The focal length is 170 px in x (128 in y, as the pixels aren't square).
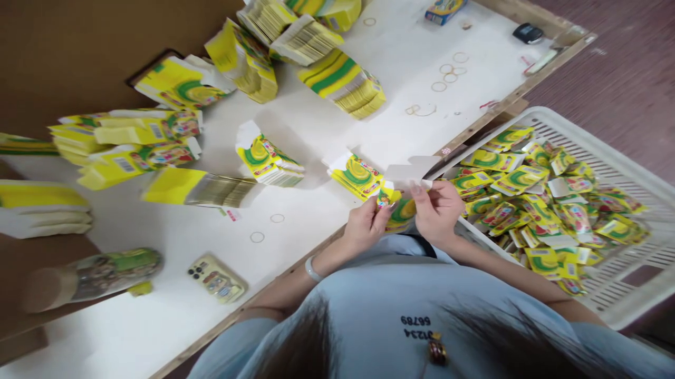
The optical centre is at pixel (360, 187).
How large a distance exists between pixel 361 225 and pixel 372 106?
1.158 feet

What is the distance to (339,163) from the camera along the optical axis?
0.38 metres

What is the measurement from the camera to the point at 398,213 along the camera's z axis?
0.802 ft

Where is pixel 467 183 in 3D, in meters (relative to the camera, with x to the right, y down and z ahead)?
(0.285, -0.014, 0.446)

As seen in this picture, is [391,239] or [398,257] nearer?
[398,257]

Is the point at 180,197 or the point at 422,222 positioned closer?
the point at 422,222

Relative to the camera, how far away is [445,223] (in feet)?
0.72

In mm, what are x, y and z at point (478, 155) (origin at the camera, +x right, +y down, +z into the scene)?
(321, -118, 455)

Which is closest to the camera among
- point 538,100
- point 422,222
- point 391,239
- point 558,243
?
point 422,222

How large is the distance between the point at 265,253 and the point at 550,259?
0.73 metres

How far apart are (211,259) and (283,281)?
26.8 centimetres

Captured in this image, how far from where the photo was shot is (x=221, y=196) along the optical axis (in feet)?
1.24

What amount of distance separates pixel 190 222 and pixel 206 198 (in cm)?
14.2

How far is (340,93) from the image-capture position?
0.36 metres

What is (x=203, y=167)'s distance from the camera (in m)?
0.43

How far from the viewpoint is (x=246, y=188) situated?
1.311 ft

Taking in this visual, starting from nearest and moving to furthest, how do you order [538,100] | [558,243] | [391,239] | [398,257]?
[398,257], [391,239], [558,243], [538,100]

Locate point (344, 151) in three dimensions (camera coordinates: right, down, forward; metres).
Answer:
(-0.039, -0.115, 0.396)

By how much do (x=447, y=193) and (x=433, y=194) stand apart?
0.77 inches

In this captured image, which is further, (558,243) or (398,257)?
(558,243)

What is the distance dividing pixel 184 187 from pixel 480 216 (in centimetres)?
70.6

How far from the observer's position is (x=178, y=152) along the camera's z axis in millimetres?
376

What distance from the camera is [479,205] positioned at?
1.429ft
